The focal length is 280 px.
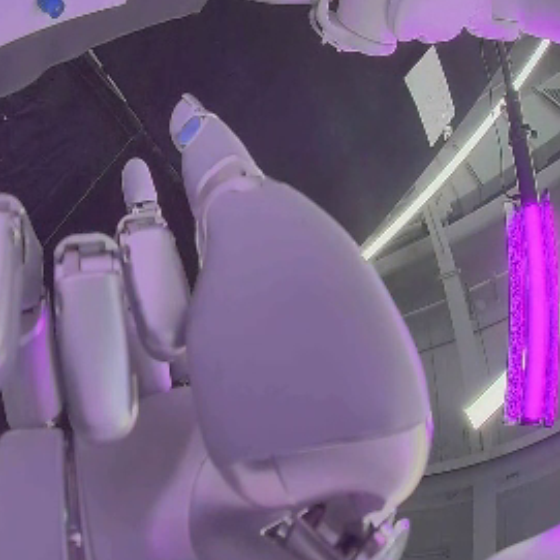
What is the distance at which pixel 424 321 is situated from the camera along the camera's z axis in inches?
114.14

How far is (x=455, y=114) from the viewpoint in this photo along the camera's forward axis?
117.5 centimetres

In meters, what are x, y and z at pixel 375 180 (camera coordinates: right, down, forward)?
(0.441, -0.343, 1.214)

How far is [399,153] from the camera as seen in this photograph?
1.17 metres

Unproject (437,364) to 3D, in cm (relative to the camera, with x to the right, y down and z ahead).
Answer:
(164.9, 74.2, 273.2)

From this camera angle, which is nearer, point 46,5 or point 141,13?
point 46,5

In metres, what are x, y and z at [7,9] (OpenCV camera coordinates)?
(-0.210, -0.167, 0.101)

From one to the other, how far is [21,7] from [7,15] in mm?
16

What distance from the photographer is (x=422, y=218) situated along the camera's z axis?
2923 millimetres

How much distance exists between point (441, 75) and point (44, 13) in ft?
4.71

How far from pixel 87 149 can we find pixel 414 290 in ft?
10.21

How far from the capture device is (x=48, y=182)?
2.039ft

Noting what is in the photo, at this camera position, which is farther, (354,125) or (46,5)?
(354,125)

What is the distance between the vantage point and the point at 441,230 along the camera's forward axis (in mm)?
2698

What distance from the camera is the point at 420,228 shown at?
301.1 centimetres

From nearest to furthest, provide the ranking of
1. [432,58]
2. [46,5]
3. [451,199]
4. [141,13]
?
[46,5], [141,13], [432,58], [451,199]

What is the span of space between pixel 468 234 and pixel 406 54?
2.46m

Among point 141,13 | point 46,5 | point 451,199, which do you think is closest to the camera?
point 46,5

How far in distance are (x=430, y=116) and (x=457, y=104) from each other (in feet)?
0.73

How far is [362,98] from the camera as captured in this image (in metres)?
1.01

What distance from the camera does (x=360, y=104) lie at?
3.353 feet

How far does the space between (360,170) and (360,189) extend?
72 mm
